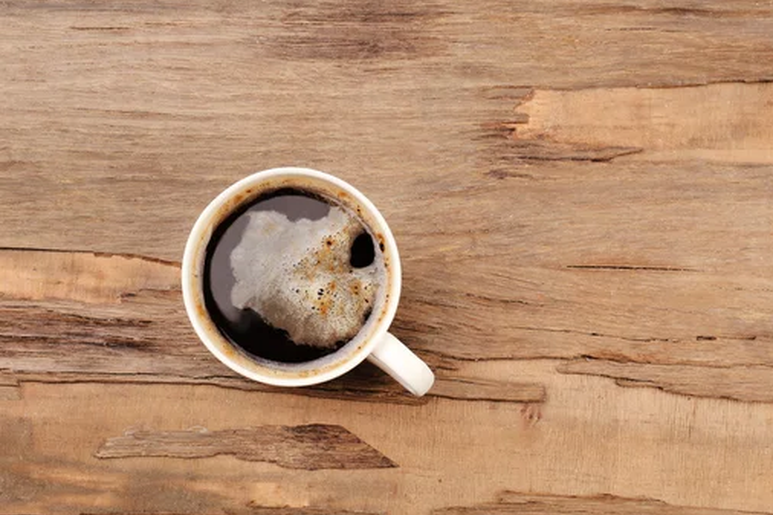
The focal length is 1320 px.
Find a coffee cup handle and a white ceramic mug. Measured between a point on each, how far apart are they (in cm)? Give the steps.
Coffee cup handle: pixel (402, 366), depth ≈ 52.1 cm
White ceramic mug: pixel (353, 349), depth ≈ 54.3 cm
Gap across the image ≈ 2.2 cm
Depth gap = 54.3 - 52.1 = 2.2 cm
Distance = √(gap across the image² + depth gap²) = √(2.2² + 2.2²) = 3.1 cm
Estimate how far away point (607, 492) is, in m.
0.573
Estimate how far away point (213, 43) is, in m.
0.567
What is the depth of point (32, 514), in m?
0.565
